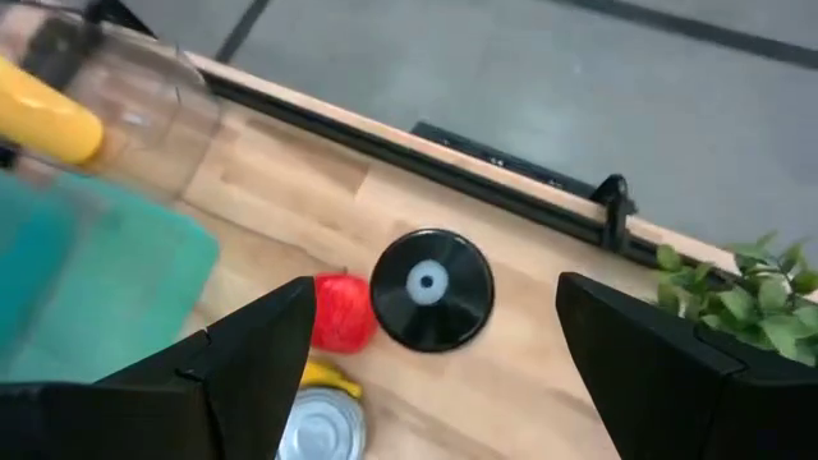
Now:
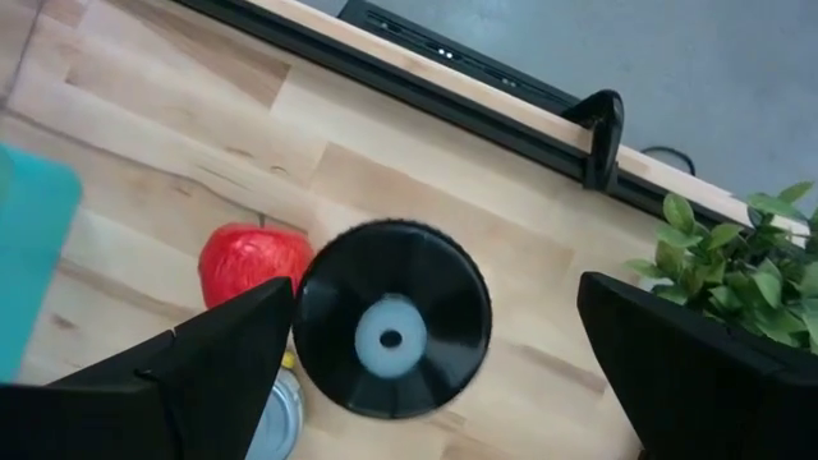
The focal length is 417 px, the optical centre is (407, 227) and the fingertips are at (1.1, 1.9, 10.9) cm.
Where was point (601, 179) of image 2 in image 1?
[614, 242]
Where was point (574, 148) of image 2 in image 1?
[592, 220]
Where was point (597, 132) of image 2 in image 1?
[610, 206]
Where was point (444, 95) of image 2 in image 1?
[484, 182]
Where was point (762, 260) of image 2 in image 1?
[734, 287]
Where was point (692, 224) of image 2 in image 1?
[680, 266]
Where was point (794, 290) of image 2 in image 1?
[757, 304]
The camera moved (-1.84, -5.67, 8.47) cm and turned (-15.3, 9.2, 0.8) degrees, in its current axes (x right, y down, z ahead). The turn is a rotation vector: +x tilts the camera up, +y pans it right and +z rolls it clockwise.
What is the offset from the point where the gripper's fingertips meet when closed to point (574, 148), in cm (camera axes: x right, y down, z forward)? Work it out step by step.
In image 1: (592, 220)
Lens distortion: small
With the camera's turn undone = (592, 220) rotated by (15.3, -9.2, -0.8) degrees = (521, 107)
Disparity in x = 521 - 574 = -53 px
Pixels from centre = 521 - 407 = 114 px
Depth = (focal length · move right - pixels from centre · move ahead) / disparity = (417 · (-1.84) - 114 · 8.47) / (-53) = (-767.28 - 965.58) / (-53) = -1732.86 / (-53) = 32.7 cm
Right of the camera = (x - centre x) · depth / focal length = (574 - 407) · 32.7 / 417 = 13.1 cm
Down from the camera = (y - centre y) · depth / focal length = (148 - 227) · 32.7 / 417 = -6.2 cm
From the fingertips = (right, down, depth) - fingertips = (13.1, -6.2, 32.7) - (1.1, 1.9, 10.9) = (12.0, -8.1, 21.8) cm
Between the fingers? no
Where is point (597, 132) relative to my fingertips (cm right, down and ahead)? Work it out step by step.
In image 1: (610, 206)
Lens distortion: small
With the camera's turn undone = (610, 206) rotated by (15.3, -9.2, -0.8) degrees = (539, 93)
Disparity in x = 539 - 597 = -58 px
Pixels from centre = 539 - 407 = 132 px
Depth = (focal length · move right - pixels from centre · move ahead) / disparity = (417 · (-1.84) - 132 · 8.47) / (-58) = (-767.28 - 1118.04) / (-58) = -1885.32 / (-58) = 32.5 cm
Right of the camera ≈ 15.0 cm
Down from the camera ≈ -7.5 cm
From the fingertips = (right, down, depth) - fingertips = (15.0, -7.5, 32.5) - (1.1, 1.9, 10.9) = (13.9, -9.4, 21.6) cm
Between the fingers? no
